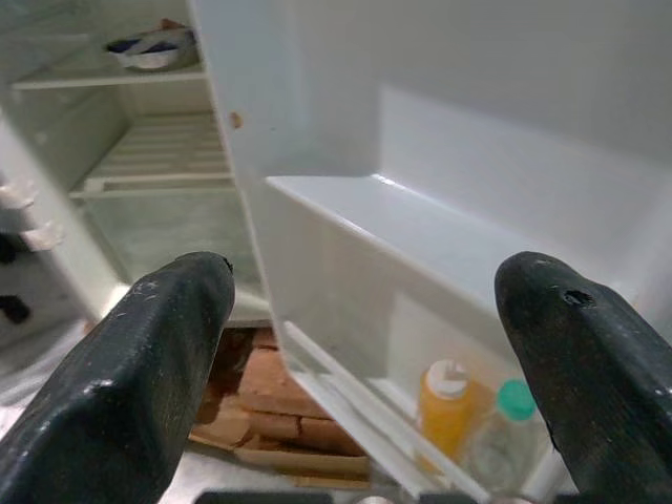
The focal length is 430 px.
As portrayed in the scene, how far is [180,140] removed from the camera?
786 mm

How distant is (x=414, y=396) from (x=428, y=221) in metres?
0.28

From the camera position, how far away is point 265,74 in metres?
0.37

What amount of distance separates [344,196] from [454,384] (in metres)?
0.20

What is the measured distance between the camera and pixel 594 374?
2.63 inches

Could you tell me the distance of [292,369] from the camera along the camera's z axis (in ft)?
1.99

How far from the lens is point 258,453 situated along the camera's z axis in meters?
0.77

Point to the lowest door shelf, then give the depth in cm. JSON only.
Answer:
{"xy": [419, 440], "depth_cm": 43.9}

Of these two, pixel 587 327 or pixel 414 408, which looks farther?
pixel 414 408

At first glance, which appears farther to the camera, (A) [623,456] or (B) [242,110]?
(B) [242,110]

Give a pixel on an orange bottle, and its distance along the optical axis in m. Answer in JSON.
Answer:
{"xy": [447, 404], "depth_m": 0.406}

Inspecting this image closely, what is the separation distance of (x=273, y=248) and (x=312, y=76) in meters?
0.19

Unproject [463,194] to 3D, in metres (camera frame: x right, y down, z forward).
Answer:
(0.089, -0.041, 0.312)

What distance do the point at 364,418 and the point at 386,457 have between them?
50mm

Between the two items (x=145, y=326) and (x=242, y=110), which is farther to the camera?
(x=242, y=110)

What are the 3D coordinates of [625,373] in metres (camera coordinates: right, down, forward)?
(0.041, 0.017, 0.061)

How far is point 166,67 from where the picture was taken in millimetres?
571

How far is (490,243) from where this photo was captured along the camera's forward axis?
294mm

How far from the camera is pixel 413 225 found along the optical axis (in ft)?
1.06

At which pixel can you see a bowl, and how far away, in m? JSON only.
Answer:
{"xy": [153, 47], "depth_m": 0.571}
